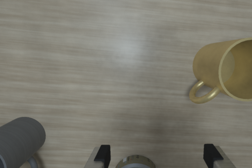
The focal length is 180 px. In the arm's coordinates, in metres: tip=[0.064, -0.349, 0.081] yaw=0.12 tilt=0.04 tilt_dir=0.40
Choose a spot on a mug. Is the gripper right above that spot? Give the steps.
Mug: at (238, 70)
Where the gripper would land: (147, 103)
Error right in the picture ≈ 0.156 m
Error up in the picture ≈ 0.060 m
Picture right, in the arm's axes = (cos(yaw), sin(yaw)) = (cos(0.12), sin(0.12)) = (0.993, 0.120)
Picture up, in the arm's axes = (-sin(yaw), cos(yaw)) = (-0.120, 0.993)
Move = error right × picture right + error up × picture up = 0.156 × (0.993, 0.120) + 0.060 × (-0.120, 0.993) = (0.148, 0.078) m
Goal = tip + move = (0.064, -0.349) + (0.148, 0.078) = (0.212, -0.271) m
Distance to move = √(0.148² + 0.078²) = 0.167 m
Lined up (within 0.02 m)? 0.167 ≥ 0.02, so no
